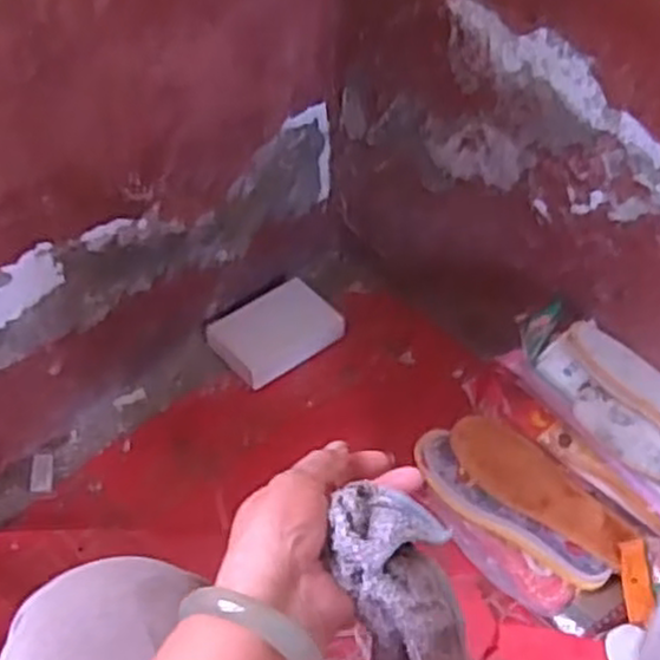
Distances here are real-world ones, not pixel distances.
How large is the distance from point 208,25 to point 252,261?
32.5cm

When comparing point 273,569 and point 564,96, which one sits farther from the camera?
point 564,96

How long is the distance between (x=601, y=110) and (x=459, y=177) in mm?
221

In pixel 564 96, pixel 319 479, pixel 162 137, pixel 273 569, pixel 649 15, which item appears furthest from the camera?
pixel 162 137

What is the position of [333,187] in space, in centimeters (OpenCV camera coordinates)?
(0.7, -18.5, 123.7)

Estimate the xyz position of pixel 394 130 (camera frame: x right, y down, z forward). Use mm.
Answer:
(81, -232, 1105)

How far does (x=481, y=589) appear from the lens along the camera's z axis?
3.009 feet

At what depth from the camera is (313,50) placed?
1.085 metres

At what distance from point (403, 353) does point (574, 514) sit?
35.5 cm

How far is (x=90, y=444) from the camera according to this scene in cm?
107.8

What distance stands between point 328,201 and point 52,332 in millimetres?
430

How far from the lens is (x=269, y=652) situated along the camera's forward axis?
0.354 metres

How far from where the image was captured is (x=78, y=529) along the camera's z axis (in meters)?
1.006

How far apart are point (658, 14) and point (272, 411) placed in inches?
23.98

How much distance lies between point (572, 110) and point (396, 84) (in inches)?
9.63

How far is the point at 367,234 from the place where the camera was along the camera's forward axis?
1.245 meters

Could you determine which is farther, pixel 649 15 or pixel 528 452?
pixel 528 452

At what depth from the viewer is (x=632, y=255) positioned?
915 mm

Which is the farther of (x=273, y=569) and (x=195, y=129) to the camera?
(x=195, y=129)

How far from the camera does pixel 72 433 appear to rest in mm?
1093

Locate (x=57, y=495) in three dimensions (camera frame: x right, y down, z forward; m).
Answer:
(-0.322, 0.198, 1.037)

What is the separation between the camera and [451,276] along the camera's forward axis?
3.845 feet

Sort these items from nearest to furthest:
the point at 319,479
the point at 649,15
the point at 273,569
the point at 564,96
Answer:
1. the point at 273,569
2. the point at 319,479
3. the point at 649,15
4. the point at 564,96
